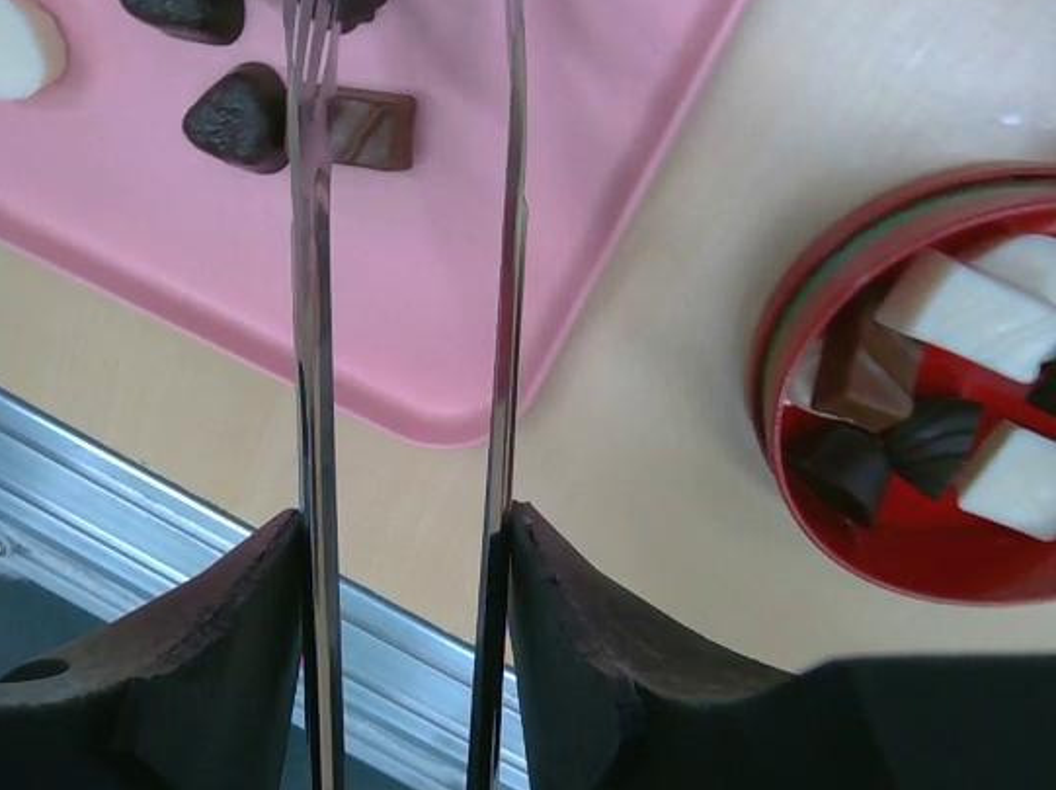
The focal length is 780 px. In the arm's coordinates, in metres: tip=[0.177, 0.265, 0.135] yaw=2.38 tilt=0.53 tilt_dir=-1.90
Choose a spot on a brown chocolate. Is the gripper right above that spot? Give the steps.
Brown chocolate: pixel (867, 373)
Where the gripper would land: (497, 359)
Gap right in the picture ≈ 0.098 m
Gap up in the picture ≈ 0.010 m
Picture right, in the arm's axes = (cos(yaw), sin(yaw)) = (cos(2.38), sin(2.38)) = (-0.724, 0.690)
Picture up, in the arm's axes = (-sin(yaw), cos(yaw)) = (-0.690, -0.724)
Move = gap right · picture right + gap up · picture up = 0.098 · (-0.724, 0.690) + 0.010 · (-0.690, -0.724) = (-0.078, 0.060) m
Target = tip + move = (0.177, 0.265) + (-0.078, 0.060) = (0.099, 0.325) m
Length of the move = √((-0.078)² + 0.060²) = 0.098 m
Lined up (within 0.02 m)? 0.098 ≥ 0.02, so no
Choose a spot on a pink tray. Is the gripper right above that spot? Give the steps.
Pink tray: pixel (82, 174)
Where the gripper would land: (497, 359)
Gap right in the picture ≈ -0.139 m
Gap up in the picture ≈ 0.054 m
Picture right, in the arm's axes = (cos(yaw), sin(yaw)) = (cos(2.38), sin(2.38)) = (-0.724, 0.690)
Picture up, in the arm's axes = (-sin(yaw), cos(yaw)) = (-0.690, -0.724)
Move = gap right · picture right + gap up · picture up = -0.139 · (-0.724, 0.690) + 0.054 · (-0.690, -0.724) = (0.063, -0.135) m
Target = tip + move = (0.177, 0.265) + (0.063, -0.135) = (0.240, 0.130) m
Length of the move = √(0.063² + (-0.135)²) = 0.149 m
Lined up (within 0.02 m)? 0.149 ≥ 0.02, so no
